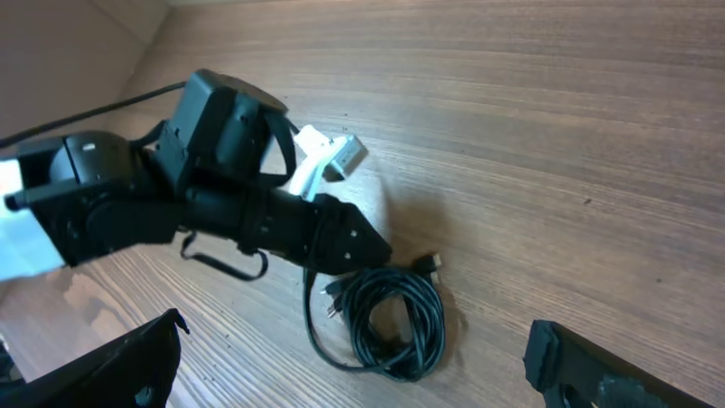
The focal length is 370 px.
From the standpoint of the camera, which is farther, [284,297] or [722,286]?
[284,297]

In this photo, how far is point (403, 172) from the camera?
42.7cm

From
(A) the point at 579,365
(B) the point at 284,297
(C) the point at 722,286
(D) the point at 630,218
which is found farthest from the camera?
(B) the point at 284,297

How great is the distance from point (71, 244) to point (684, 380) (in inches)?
16.60

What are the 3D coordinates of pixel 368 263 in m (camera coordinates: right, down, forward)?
(0.010, 0.058, 0.357)

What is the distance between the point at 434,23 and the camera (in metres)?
0.48

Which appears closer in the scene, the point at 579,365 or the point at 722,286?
the point at 579,365

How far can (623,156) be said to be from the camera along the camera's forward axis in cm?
32.9

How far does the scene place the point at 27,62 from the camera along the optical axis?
0.69 m

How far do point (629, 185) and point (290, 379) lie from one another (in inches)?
15.14

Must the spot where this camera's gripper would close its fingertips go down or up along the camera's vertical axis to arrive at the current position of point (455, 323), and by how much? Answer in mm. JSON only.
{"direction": "down", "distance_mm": 78}

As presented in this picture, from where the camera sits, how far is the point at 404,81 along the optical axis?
0.47 m

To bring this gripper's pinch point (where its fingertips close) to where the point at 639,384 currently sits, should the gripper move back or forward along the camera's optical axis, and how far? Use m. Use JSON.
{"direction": "back", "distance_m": 0.032}

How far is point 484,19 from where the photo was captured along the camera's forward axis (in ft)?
1.47

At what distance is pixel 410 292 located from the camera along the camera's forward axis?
0.35 metres

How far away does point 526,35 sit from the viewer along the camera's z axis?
415 millimetres

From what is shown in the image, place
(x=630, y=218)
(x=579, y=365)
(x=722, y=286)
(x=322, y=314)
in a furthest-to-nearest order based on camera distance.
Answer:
(x=322, y=314)
(x=630, y=218)
(x=722, y=286)
(x=579, y=365)

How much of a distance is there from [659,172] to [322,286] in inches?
13.45

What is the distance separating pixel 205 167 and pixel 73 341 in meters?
0.56

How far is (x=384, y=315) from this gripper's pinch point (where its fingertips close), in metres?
0.30

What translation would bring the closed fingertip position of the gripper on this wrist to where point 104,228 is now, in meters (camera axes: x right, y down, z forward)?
(-0.156, -0.019, 0.129)

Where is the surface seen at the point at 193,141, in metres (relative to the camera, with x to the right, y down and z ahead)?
(-0.109, -0.041, 0.241)

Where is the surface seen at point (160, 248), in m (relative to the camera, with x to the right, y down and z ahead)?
(-0.314, 0.072, 0.579)

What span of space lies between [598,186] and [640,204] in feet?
0.11

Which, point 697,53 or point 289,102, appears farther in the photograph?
point 289,102

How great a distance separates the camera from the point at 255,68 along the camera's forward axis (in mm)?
630

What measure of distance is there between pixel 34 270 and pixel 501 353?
1.131 feet
